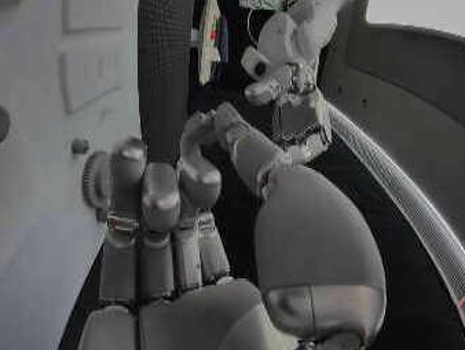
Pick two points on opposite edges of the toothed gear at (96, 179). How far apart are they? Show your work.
Physical size ≈ 5.8 cm
Opposite edges: (96, 152), (96, 208)
Size in pixels = 208 − 152 = 56 px
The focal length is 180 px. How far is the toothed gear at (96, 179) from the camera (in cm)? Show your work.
Depth = focal length × physical size ÷ size in pixels = 180 × 5.8 ÷ 56 = 18.6 cm
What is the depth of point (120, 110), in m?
0.252
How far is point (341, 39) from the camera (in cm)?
216.2
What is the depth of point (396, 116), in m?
1.315
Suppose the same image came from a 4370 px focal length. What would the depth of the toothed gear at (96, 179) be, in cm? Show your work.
Depth = focal length × physical size ÷ size in pixels = 4370 × 5.8 ÷ 56 = 452.6 cm
